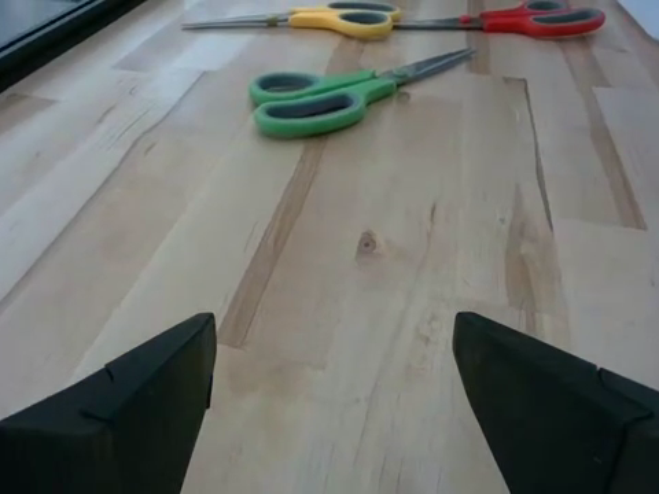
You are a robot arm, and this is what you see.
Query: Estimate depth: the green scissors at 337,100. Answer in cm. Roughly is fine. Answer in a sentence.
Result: The green scissors at 337,100 has a depth from the camera of 29 cm.
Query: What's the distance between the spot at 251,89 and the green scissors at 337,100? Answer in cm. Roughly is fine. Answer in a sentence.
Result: The spot at 251,89 and the green scissors at 337,100 sit about 6 cm from each other.
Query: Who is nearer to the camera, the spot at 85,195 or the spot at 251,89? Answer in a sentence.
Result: Between the spot at 251,89 and the spot at 85,195, the nearer to the camera turns out to be the spot at 85,195.
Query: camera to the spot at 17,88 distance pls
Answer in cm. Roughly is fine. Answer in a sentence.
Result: The distance from the camera to the spot at 17,88 is 31 cm.
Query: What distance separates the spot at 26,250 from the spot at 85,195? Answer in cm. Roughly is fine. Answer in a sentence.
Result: The estimated distance from the spot at 85,195 to the spot at 26,250 is 4 cm.
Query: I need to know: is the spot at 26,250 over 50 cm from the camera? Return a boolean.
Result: false
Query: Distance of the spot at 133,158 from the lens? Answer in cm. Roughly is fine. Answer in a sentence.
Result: The z-distance from the camera to the spot at 133,158 is 25 cm.
